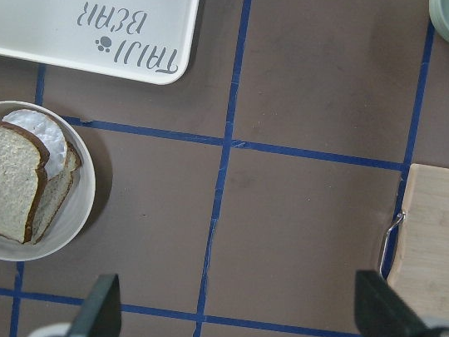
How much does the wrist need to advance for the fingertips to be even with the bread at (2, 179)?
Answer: It's 0.298 metres.
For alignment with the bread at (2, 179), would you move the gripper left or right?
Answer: Left, no doubt.
